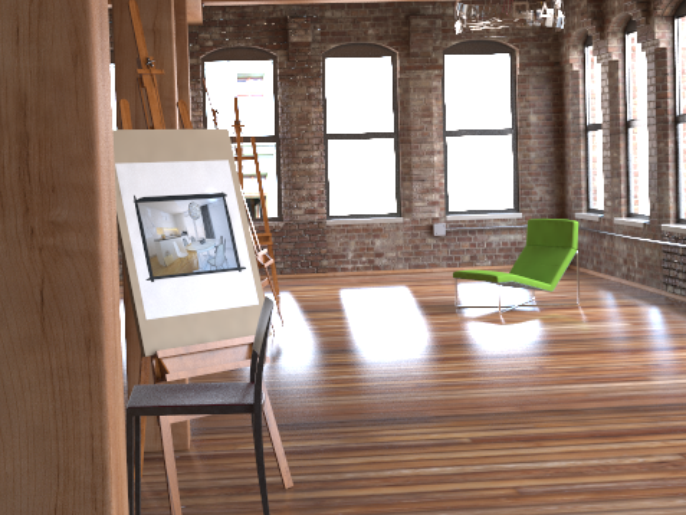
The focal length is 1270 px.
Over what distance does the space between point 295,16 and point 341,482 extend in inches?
413

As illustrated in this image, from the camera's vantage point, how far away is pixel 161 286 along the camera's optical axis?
5262mm

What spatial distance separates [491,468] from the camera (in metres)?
5.78

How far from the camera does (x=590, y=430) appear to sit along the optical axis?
21.3 ft

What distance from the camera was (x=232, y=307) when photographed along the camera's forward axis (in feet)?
18.1

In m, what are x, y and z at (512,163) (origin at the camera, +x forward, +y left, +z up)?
(15.93, -2.12, 1.18)

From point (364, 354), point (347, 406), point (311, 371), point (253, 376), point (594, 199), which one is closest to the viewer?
point (253, 376)

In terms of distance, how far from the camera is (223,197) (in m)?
5.61

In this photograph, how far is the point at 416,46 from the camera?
607 inches

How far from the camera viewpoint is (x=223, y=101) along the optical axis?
15.5 meters

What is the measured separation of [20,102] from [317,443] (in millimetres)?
4710

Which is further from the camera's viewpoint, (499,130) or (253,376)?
(499,130)

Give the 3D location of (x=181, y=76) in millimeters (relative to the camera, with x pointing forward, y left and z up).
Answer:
(10513, 1337, 1497)

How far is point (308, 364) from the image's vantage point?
349 inches

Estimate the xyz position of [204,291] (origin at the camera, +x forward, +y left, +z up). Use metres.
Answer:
(5.42, 0.59, -0.14)

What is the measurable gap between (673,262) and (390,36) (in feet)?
16.4

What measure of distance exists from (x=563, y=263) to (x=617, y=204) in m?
2.54

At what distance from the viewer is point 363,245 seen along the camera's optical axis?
15653 millimetres

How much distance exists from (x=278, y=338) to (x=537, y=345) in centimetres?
211

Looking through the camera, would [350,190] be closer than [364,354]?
No

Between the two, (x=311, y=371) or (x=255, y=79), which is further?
(x=255, y=79)

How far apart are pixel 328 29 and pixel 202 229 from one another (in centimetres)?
1025

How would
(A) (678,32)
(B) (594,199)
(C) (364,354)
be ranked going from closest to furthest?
(C) (364,354) < (A) (678,32) < (B) (594,199)
